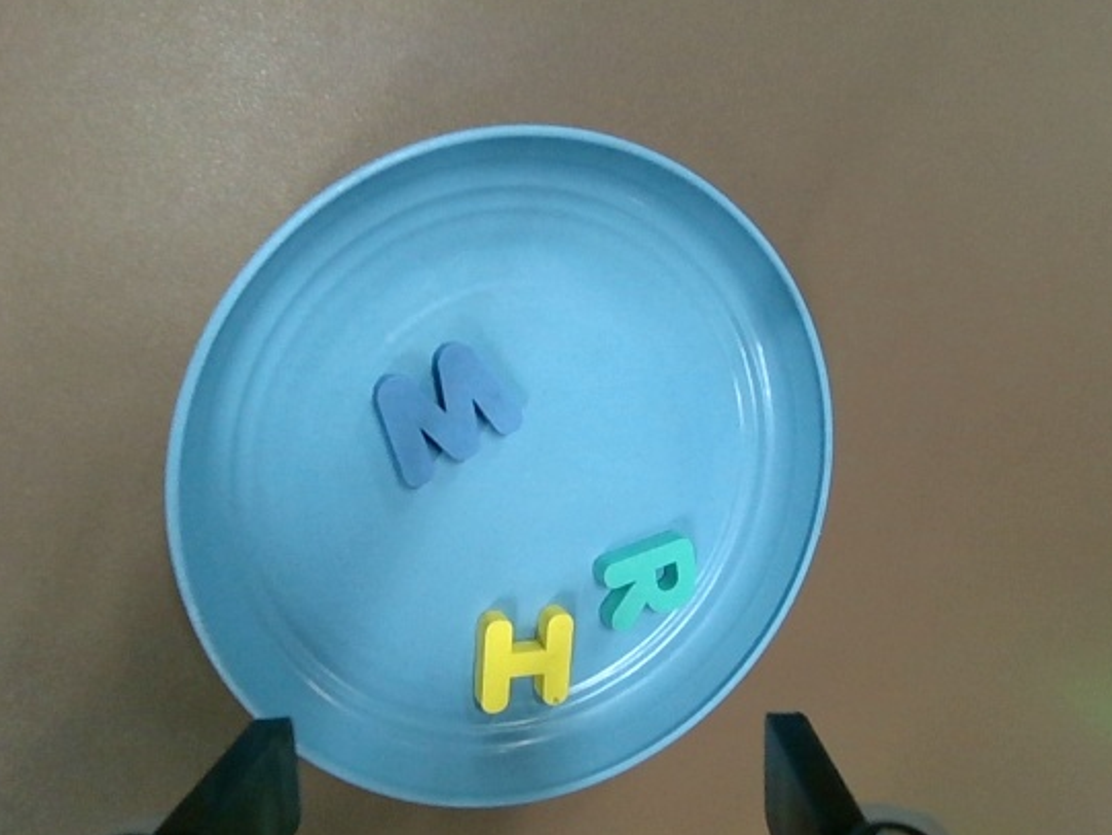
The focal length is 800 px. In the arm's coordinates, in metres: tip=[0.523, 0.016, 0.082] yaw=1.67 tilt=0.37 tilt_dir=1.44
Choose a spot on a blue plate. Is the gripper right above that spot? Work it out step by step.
Blue plate: at (629, 309)
Going straight down, the gripper lands at: (446, 579)
Offset right in the image ≈ 0.062 m
Offset up in the image ≈ 0.080 m
Image right, in the arm's axes = (cos(yaw), sin(yaw)) = (cos(1.67), sin(1.67)) = (-0.099, 0.995)
Image up, in the arm's axes = (-sin(yaw), cos(yaw)) = (-0.995, -0.099)
Move = offset right × image right + offset up × image up = 0.062 × (-0.099, 0.995) + 0.080 × (-0.995, -0.099) = (-0.086, 0.054) m
Goal = tip + move = (0.523, 0.016) + (-0.086, 0.054) = (0.437, 0.070) m
Distance to move = √((-0.086)² + 0.054²) = 0.102 m
Lined up (within 0.02 m)? 0.102 ≥ 0.02, so no
